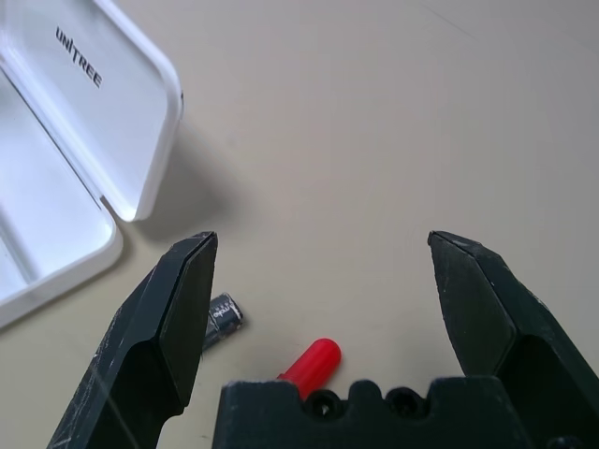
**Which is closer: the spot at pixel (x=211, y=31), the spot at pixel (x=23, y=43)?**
The spot at pixel (x=23, y=43)

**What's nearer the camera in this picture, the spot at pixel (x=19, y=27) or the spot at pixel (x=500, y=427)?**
The spot at pixel (x=500, y=427)

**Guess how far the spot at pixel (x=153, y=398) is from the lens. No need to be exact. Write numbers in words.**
Eighty-three millimetres

